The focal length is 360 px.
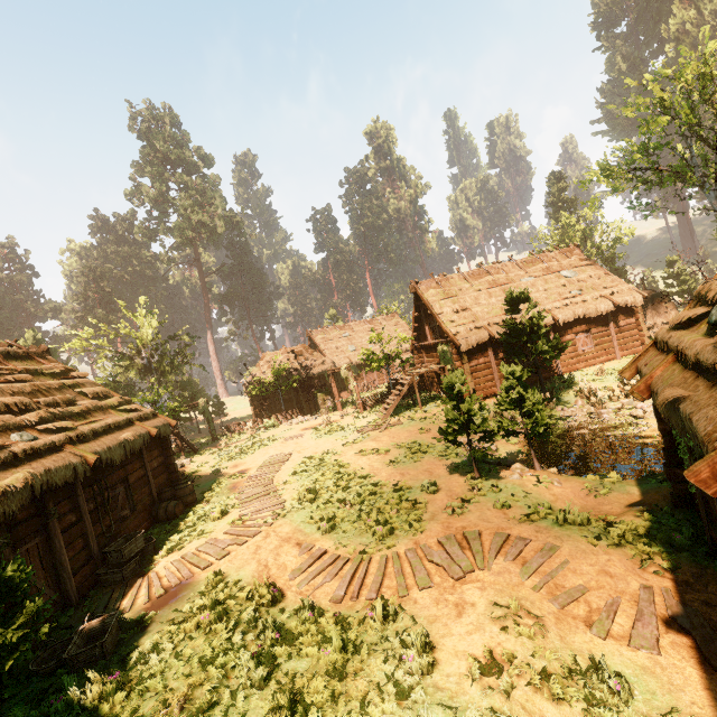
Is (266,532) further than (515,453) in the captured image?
No

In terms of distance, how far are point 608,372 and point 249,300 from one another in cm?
5982

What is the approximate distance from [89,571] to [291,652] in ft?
22.8

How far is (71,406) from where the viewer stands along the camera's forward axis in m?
12.5

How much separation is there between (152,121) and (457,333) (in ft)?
224

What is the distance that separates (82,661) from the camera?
6590 mm

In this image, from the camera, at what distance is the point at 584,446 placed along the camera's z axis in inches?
572

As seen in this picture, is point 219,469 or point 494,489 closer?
point 494,489

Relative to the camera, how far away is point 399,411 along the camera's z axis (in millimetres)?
22219

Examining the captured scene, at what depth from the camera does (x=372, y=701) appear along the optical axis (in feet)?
16.8

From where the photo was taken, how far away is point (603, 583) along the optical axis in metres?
6.62

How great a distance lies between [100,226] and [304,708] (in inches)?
3164

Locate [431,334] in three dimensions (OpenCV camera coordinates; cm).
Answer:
(512, -168, 2503)

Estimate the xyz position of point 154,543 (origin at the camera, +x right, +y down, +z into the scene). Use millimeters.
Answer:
(-6207, 5628, 10883)

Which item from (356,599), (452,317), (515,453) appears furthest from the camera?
(452,317)

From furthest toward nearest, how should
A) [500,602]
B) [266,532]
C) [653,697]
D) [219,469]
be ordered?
[219,469] > [266,532] > [500,602] > [653,697]

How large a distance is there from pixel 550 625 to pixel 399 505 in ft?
18.2

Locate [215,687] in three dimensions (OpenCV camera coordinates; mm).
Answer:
(-2266, 5217, 5688)

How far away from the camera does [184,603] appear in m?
7.95

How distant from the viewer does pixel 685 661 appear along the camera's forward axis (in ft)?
16.6

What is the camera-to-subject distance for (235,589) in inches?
314

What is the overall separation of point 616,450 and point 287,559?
40.4ft

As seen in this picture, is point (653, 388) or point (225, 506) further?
point (225, 506)
